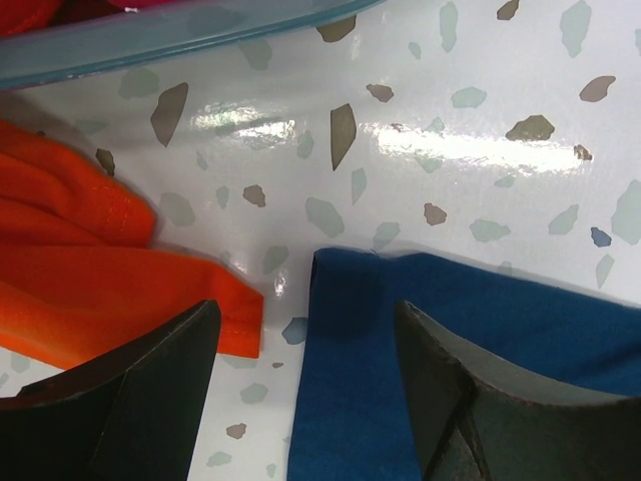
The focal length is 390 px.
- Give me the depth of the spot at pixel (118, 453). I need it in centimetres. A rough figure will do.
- 8 cm
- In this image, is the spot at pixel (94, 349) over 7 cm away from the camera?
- yes
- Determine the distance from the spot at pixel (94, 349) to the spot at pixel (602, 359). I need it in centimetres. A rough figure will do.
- 21 cm
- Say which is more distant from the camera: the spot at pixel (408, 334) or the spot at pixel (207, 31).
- the spot at pixel (408, 334)
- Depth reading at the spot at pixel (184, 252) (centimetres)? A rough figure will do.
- 18 cm
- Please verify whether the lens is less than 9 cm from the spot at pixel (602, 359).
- no
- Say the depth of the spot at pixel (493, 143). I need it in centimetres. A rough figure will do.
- 16 cm
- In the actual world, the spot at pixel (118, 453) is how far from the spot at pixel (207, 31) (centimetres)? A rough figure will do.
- 9 cm
